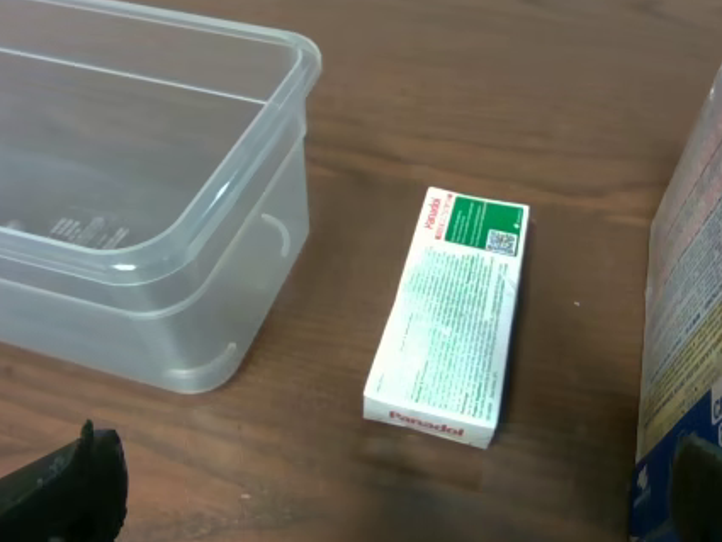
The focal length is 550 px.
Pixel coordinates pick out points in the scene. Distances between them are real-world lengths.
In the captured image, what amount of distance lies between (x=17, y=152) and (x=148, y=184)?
3.48 inches

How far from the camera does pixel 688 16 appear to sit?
434mm

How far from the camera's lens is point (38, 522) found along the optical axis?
7.6cm

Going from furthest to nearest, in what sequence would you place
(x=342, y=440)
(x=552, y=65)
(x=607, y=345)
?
(x=552, y=65) → (x=607, y=345) → (x=342, y=440)

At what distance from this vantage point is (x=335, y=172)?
1.054ft

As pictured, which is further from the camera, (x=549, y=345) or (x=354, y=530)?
(x=549, y=345)

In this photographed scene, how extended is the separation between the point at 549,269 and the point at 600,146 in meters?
0.110

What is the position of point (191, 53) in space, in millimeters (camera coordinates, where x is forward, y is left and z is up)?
(241, 72, 93)

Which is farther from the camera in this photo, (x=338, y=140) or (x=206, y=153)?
(x=338, y=140)

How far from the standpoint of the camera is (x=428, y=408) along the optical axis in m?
0.203

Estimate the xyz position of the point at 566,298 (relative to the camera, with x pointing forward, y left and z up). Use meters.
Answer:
(0.260, -0.099, -0.013)

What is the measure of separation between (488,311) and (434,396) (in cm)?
4.5

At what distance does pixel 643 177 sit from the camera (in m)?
0.313

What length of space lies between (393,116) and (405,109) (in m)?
0.011

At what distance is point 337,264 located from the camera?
27.7 centimetres

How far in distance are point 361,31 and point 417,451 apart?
33.0 cm

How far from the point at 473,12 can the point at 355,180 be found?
0.223m

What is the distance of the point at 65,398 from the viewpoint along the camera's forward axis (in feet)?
0.773

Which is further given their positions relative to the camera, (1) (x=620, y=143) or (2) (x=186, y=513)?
(1) (x=620, y=143)

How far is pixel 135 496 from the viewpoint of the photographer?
0.209 m

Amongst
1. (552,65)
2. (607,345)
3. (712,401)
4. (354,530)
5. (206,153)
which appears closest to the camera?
(712,401)

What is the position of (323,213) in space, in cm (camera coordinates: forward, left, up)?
(30.0, 2.0, 3.1)

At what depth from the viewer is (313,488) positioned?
20.8 centimetres
